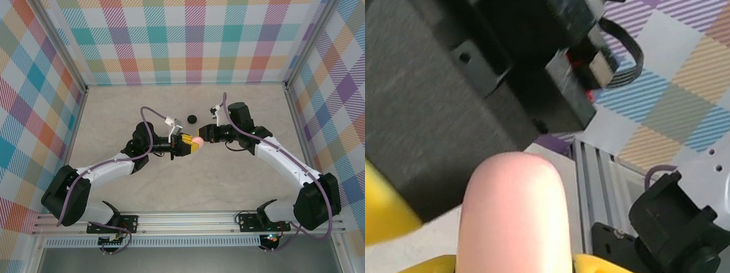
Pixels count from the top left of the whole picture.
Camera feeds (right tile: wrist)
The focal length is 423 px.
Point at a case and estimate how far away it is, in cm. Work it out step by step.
Location: (512, 239)
Edges: (456, 265), (572, 265)
Size in pixels = 572 - 456 = 116 px
True size ≈ 1.9 cm
Distance = focal length × true size / size in pixels = 423 × 1.9 / 116 = 6.9 cm
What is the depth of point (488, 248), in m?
0.067
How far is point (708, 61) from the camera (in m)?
0.661
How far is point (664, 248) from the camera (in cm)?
37.8
